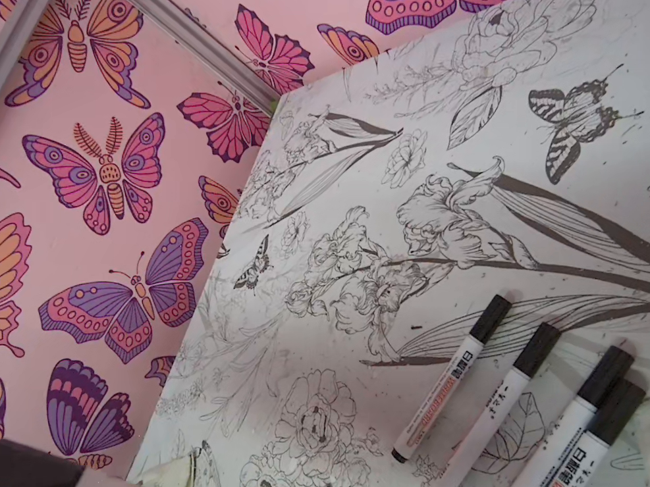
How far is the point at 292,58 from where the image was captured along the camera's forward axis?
0.74 m

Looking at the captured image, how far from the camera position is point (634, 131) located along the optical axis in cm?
32.5

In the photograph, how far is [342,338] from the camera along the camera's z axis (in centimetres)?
44.0

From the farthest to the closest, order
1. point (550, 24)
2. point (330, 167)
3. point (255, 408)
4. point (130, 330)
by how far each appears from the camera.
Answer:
point (130, 330) → point (330, 167) → point (255, 408) → point (550, 24)

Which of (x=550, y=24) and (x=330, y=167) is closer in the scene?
(x=550, y=24)

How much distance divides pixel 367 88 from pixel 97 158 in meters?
0.43

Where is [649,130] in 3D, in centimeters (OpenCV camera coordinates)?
(21.5, -6.9, 31.8)

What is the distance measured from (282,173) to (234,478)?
0.40 metres

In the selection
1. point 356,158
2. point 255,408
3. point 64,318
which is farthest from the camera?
point 64,318

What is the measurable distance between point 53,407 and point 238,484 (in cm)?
38.5

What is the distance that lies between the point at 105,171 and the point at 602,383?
69.1 centimetres

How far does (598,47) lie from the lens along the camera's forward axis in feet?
1.23

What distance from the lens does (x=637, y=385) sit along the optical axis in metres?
0.26

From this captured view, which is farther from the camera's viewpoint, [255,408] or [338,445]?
[255,408]

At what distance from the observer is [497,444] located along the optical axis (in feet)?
0.97

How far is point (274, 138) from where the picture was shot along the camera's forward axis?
0.75m

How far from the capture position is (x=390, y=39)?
0.61m

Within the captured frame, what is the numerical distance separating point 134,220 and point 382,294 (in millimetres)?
480

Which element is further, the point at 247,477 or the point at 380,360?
the point at 247,477

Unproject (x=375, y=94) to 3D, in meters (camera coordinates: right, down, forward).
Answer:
(0.060, -0.174, 0.582)

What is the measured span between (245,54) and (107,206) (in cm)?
33.2

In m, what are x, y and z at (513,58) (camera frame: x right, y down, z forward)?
(0.172, -0.159, 0.437)

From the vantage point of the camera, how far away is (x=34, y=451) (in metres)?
0.10
